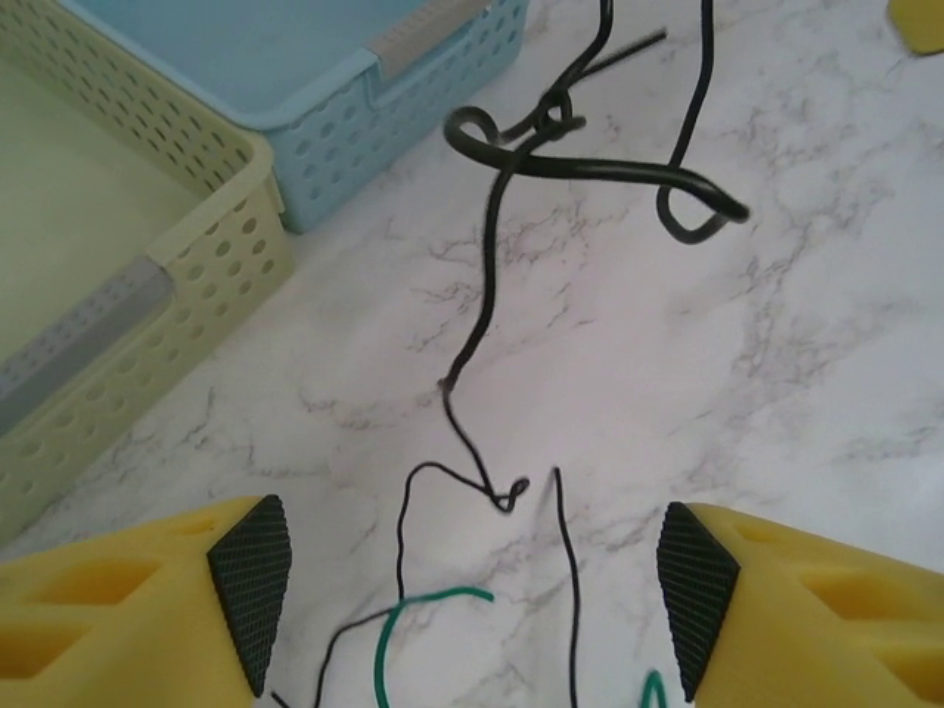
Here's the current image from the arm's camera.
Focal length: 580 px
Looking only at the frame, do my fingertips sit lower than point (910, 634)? No.
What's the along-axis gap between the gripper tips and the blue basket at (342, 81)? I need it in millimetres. To be level with the blue basket at (342, 81), the gripper must still advance 193mm.
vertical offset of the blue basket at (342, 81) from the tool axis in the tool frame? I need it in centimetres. The gripper's vertical error to the blue basket at (342, 81), expressed in its own frame, is 5.5cm up.
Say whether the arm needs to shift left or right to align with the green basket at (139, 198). The side of the gripper that the green basket at (139, 198) is on is the left.
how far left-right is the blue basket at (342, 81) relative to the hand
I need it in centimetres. The TCP must translate sideways to align with the blue basket at (342, 81), by 5.8cm left.
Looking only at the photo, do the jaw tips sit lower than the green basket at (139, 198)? Yes.
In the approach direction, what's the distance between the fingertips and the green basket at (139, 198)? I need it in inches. Measured along the approach axis, the fingertips are short of the green basket at (139, 198) by 9.4in.
